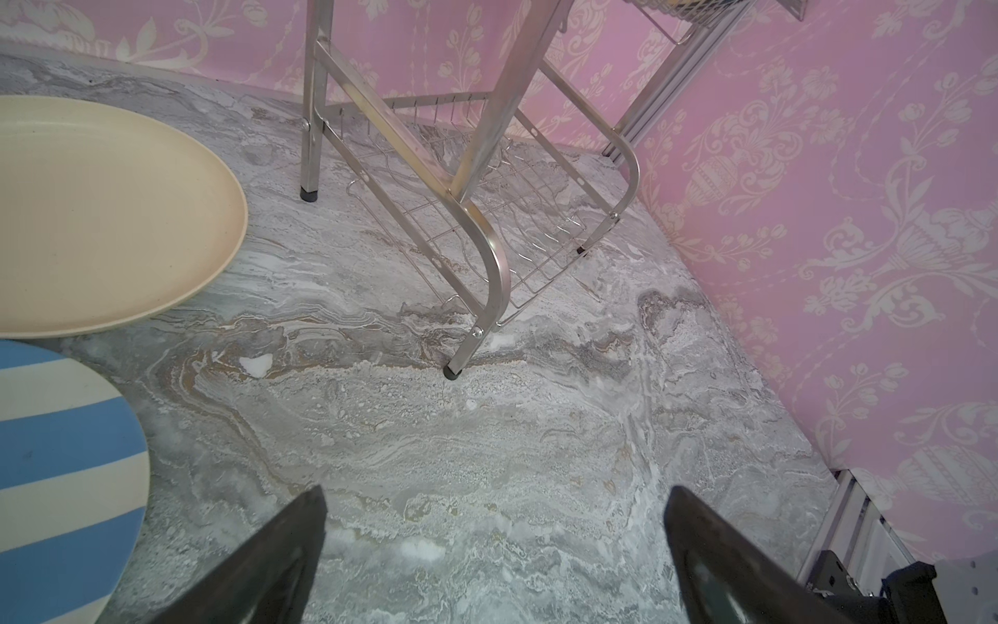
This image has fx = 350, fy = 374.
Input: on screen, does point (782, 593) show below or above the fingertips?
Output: below
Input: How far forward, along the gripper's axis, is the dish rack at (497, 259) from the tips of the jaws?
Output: 0.163 metres
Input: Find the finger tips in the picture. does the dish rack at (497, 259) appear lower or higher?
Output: higher
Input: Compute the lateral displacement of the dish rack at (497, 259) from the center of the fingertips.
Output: 0.004 metres right
